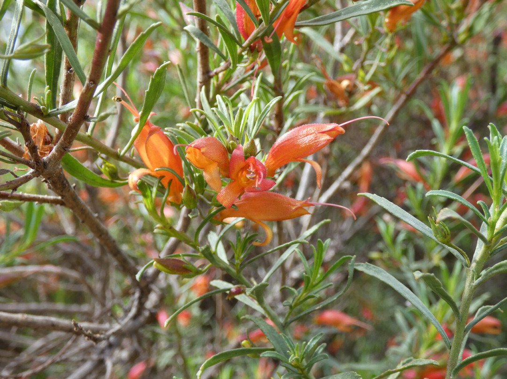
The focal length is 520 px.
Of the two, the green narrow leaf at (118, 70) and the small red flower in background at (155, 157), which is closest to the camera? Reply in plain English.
That's the green narrow leaf.

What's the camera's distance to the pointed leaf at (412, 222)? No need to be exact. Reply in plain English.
Close to 0.14 meters.

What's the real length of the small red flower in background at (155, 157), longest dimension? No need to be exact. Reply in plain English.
Roughly 0.04 meters.

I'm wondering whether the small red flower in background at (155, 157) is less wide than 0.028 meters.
Yes

